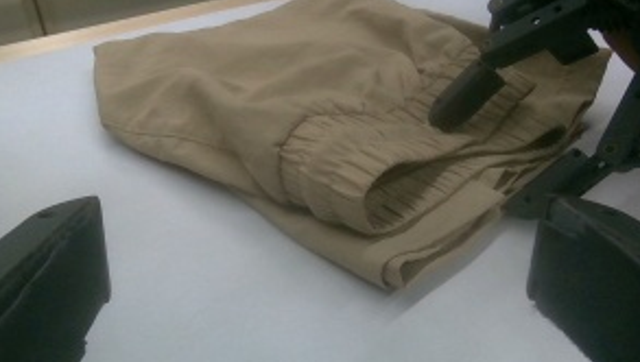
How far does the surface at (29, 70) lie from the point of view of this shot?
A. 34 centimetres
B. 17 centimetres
A
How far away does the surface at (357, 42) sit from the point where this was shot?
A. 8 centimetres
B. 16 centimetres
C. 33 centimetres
C
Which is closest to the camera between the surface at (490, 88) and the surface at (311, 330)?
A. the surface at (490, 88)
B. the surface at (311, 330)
B
